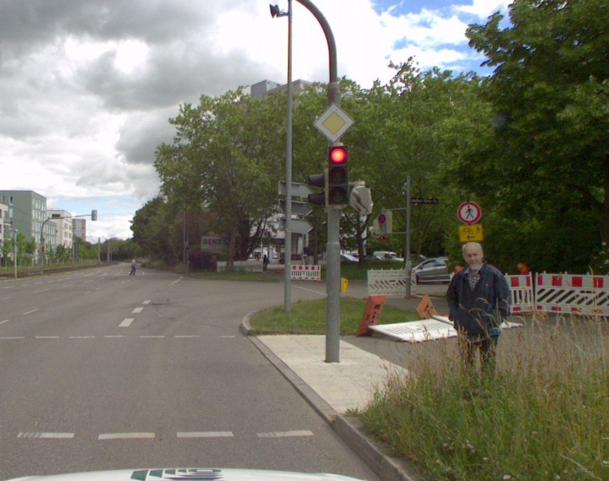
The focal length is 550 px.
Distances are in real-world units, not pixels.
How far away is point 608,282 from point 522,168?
6.31 metres

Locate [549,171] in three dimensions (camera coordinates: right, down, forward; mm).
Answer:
(5938, -1721, 16232)

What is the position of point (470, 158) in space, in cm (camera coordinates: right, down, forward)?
(439, -229, 1743)

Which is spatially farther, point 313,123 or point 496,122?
point 496,122

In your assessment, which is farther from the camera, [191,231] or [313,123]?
[191,231]

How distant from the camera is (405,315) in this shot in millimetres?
14478

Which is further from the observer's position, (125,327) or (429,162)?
(429,162)

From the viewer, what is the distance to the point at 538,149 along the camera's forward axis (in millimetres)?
16344

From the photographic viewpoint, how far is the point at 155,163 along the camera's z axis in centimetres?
4313

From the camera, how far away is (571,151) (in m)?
15.8

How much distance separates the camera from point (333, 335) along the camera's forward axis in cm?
1102

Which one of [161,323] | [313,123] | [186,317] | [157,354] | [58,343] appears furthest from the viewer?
[186,317]

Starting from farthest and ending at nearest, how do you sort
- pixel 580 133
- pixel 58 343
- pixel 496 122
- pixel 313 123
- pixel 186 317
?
pixel 496 122 → pixel 580 133 → pixel 186 317 → pixel 58 343 → pixel 313 123

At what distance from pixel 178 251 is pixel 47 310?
46.4 metres

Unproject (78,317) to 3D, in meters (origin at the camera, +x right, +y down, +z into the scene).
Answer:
(-5.84, 1.96, 13.31)

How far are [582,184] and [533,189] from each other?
1.88m

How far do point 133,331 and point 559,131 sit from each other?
11882 mm

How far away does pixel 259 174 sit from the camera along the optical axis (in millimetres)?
40139

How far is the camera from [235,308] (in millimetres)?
16570

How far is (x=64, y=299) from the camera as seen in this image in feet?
63.9

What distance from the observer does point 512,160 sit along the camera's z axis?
16.9 meters

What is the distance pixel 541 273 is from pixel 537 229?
9.20 feet

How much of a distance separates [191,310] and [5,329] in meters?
5.85
